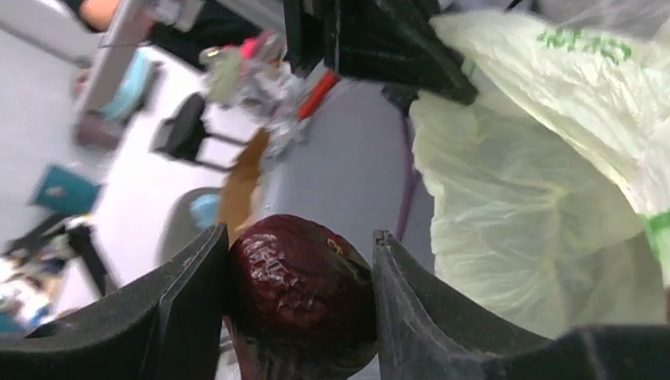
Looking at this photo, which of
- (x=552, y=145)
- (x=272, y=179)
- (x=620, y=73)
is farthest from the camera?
(x=272, y=179)

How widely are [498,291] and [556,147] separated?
0.082m

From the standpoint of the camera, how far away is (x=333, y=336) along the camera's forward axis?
12.6cm

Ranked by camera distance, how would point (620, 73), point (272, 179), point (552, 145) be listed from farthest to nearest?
point (272, 179)
point (552, 145)
point (620, 73)

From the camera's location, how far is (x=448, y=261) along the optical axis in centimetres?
25.1

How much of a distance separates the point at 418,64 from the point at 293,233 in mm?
170

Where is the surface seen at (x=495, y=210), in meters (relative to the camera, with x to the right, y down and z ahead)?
(0.081, 0.010, 0.255)

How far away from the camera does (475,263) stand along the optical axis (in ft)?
0.817

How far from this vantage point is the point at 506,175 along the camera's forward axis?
263 mm

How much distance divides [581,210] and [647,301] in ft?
0.258

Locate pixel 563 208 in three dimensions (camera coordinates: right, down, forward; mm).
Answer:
(116, 9, 253)

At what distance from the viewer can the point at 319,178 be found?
0.721 metres

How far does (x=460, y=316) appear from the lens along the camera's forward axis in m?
0.082

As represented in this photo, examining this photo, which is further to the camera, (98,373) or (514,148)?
(514,148)

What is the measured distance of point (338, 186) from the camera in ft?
2.177

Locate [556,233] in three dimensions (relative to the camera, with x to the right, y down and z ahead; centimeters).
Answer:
(11.1, 2.2, 25.1)

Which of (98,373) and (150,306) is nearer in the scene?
(98,373)

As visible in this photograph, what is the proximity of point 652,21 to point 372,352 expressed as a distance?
369mm

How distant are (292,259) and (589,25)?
0.400 meters

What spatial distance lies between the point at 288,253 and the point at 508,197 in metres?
0.162

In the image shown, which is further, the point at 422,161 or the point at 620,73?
the point at 422,161

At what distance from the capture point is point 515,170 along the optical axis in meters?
0.263

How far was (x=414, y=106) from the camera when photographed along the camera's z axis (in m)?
0.294
